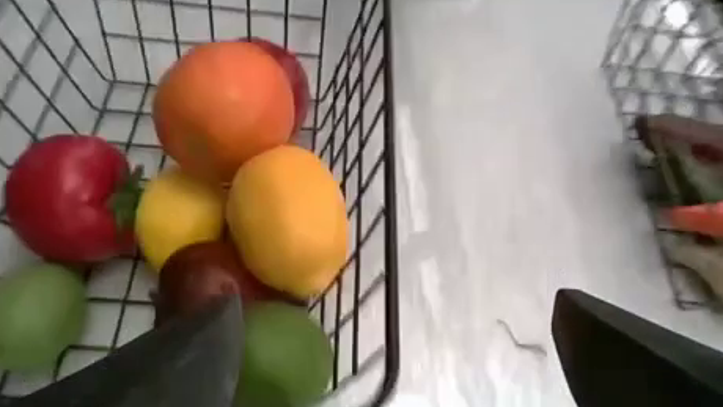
I need to know which of the spot at (577, 337) and the spot at (330, 212) is farther from the camera. -> The spot at (330, 212)
When you look at this photo, can you tell me which of the two, the spot at (409, 168) or the spot at (634, 337), is positioned farther away from the camera that took it? -> The spot at (409, 168)
Checking: how far is the spot at (615, 65) from my camera right now? -> About 0.474 m
depth of the spot at (135, 176) -> About 0.287 m
At what distance from the camera does the spot at (231, 223) appear? -> About 0.247 m
